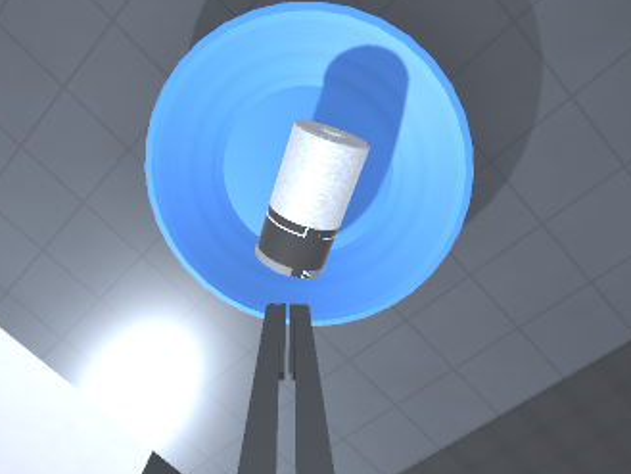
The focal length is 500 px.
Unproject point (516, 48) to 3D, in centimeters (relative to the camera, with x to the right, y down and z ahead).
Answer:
(8.1, -7.6, 21.6)

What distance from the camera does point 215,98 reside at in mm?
219

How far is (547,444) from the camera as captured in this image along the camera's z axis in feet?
0.940

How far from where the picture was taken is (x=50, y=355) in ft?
0.956

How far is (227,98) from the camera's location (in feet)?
0.726

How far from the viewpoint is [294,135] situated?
0.670 feet

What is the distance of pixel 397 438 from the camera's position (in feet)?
0.963

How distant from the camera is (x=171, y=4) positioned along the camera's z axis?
218 millimetres

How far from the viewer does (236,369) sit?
11.20 inches
